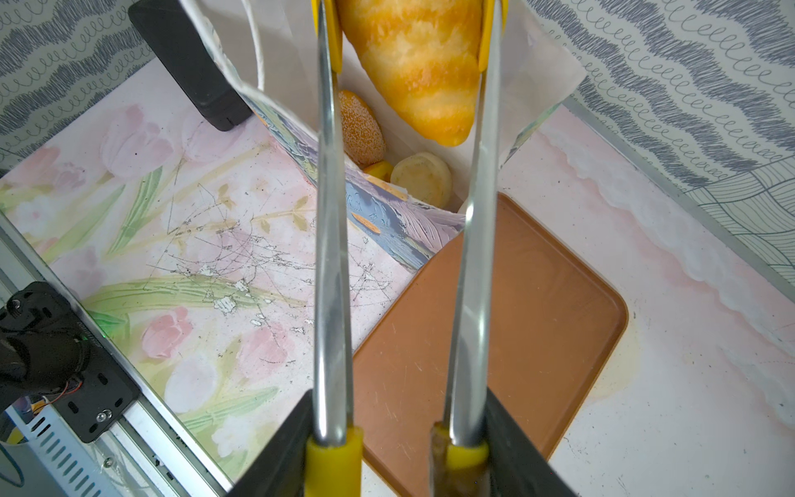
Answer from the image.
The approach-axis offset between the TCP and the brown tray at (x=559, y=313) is 0.254m.
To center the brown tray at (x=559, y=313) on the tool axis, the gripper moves 0.233m to the right and 0.173m down.
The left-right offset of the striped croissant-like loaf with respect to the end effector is 0.007m to the right.
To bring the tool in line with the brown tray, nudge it right.
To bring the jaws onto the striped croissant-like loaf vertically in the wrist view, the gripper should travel 0.104m up.
